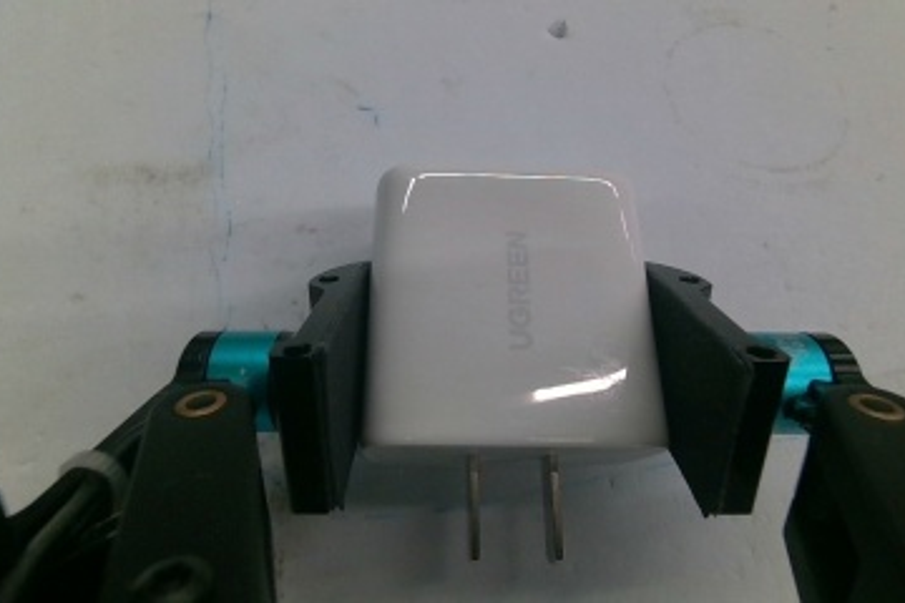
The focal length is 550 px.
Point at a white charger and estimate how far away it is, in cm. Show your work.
Pixel: (511, 365)
Edge pixels: (368, 360), (657, 371)
Size in the image = √((657 − 368)² + (371 − 360)²) = 289 px
Actual size ≈ 4.4 cm
Depth = focal length × actual size ÷ size in the image = 550 × 4.4 ÷ 289 = 8.4 cm
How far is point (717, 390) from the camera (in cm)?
7.2
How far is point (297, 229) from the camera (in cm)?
11.9
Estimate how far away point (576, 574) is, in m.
0.097
